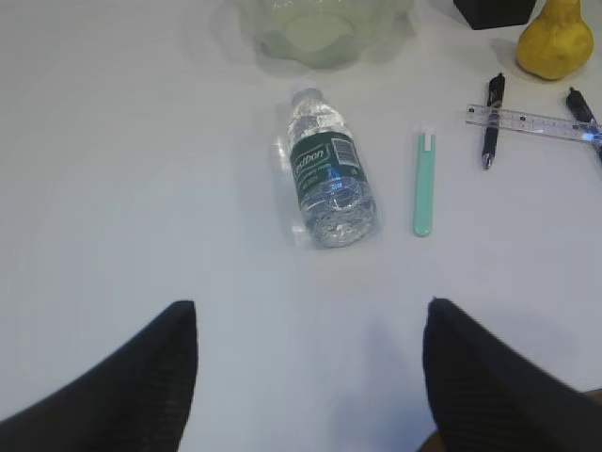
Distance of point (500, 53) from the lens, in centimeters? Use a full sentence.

Point (500, 53) appears at a camera distance of 55.0 cm.

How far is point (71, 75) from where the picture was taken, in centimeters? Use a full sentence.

The estimated depth of point (71, 75) from the camera is 54.3 cm.

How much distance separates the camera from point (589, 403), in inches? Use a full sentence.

The estimated depth of point (589, 403) from the camera is 2.9 in.

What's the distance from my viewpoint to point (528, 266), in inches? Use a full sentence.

Point (528, 266) appears at a camera distance of 14.8 in.

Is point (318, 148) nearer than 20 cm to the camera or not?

Nope

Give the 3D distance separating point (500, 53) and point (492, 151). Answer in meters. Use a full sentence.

A straight line from point (500, 53) to point (492, 151) would be 0.177 m long.

